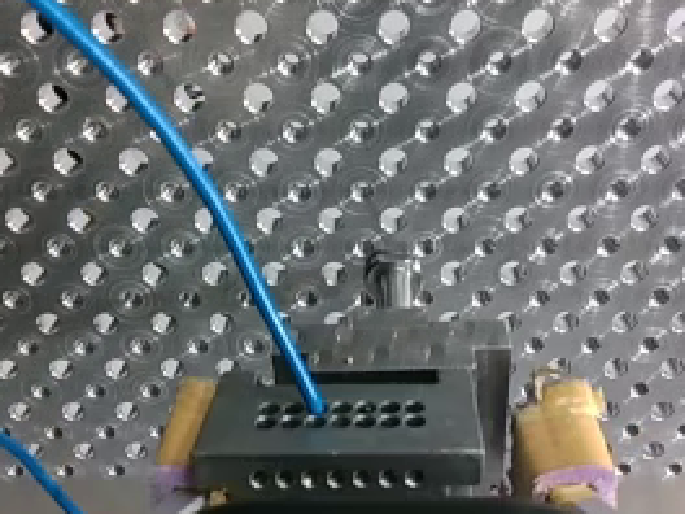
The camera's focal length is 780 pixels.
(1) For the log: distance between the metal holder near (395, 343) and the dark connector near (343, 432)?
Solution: 0.023 meters
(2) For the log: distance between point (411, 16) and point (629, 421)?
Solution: 0.169 meters
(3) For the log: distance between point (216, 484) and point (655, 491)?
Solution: 0.244 meters
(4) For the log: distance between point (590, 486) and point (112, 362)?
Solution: 0.210 meters
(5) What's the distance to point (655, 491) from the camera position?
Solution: 0.303 meters
